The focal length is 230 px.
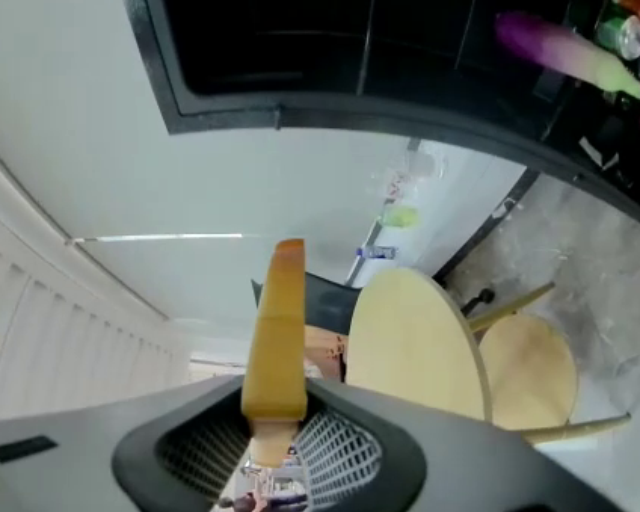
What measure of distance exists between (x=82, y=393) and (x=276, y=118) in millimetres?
2791

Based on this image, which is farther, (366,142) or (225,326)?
(225,326)

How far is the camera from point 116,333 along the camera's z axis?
1.882 meters

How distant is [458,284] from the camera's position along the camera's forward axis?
1.180m

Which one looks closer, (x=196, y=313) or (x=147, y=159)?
(x=147, y=159)

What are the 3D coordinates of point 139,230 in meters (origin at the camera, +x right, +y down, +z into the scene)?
(-1.079, -0.171, 1.114)

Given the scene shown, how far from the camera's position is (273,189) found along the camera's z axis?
1000 mm

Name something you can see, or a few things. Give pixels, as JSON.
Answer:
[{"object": "fridge", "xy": [400, 11]}, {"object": "bread", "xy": [280, 336]}]

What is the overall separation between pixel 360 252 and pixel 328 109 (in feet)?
3.279

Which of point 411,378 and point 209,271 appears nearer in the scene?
point 411,378

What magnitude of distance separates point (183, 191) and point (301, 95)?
1.006 m

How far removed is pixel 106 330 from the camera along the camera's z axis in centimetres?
171.7

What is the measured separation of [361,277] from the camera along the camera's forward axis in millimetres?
1632

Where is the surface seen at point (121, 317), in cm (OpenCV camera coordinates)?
(-207.5, 65.4, 180.2)

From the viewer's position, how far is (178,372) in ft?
9.752

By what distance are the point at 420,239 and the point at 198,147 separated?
102.1cm

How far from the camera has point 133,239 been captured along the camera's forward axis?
1.181m

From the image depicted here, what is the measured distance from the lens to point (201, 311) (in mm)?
2303
